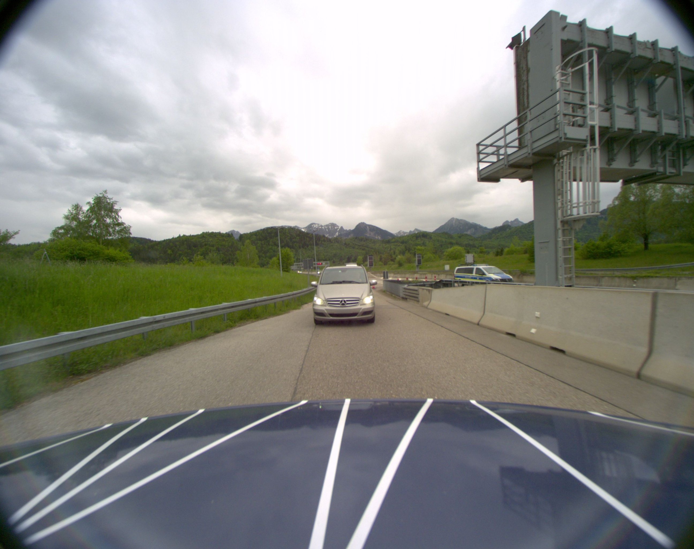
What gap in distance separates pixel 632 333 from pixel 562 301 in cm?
112

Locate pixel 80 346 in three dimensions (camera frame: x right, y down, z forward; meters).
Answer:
(-4.27, 1.10, 3.88)

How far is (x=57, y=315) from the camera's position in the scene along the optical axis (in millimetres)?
6154

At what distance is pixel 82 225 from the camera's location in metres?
29.9

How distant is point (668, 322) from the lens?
3064 mm

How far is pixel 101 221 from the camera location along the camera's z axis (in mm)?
30352

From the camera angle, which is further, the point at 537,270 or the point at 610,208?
the point at 610,208

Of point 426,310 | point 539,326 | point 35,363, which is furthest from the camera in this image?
point 426,310

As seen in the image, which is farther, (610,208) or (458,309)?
(610,208)

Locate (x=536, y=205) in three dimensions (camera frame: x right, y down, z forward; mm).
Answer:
(6022, -2285, 7798)

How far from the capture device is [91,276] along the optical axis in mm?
10037

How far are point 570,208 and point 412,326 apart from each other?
551 cm

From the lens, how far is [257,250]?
62.5 m

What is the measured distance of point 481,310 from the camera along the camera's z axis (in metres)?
6.86

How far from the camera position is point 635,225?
35866 millimetres

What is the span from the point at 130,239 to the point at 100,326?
3779cm

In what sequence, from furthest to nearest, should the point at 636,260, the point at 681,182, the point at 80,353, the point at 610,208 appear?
the point at 610,208 → the point at 636,260 → the point at 681,182 → the point at 80,353

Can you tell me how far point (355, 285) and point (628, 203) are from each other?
52.4m

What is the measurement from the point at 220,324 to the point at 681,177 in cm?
1815

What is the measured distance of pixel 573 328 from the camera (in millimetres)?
4225

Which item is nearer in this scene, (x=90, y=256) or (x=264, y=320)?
(x=264, y=320)

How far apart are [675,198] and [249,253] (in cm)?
7441

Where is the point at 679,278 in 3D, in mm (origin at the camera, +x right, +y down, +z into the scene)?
(19395, 91, 14292)
